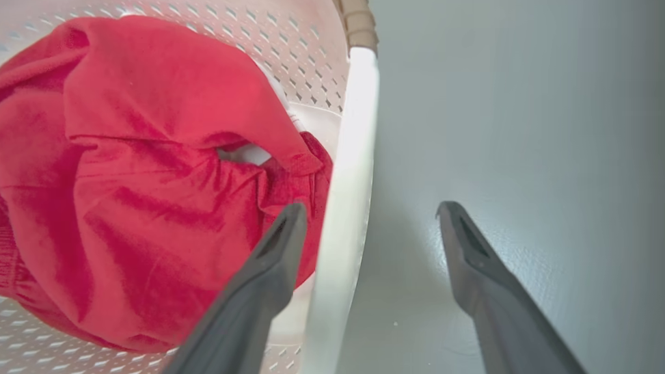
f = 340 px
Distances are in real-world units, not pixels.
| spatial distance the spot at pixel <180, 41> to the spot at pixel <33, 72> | 0.08 meters |
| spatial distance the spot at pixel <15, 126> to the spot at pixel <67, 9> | 0.08 meters |
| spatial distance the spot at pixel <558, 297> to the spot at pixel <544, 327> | 0.18 meters |
